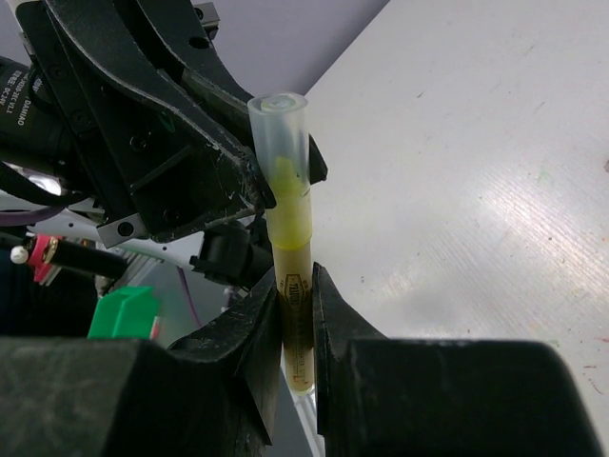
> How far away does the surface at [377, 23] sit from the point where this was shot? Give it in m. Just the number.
0.659
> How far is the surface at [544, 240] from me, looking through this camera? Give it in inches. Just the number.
15.1
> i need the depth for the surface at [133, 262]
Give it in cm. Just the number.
96.0
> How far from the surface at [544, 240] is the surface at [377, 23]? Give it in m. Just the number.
0.482
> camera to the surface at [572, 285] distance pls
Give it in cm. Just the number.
35.5
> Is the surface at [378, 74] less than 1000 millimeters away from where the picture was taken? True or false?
true
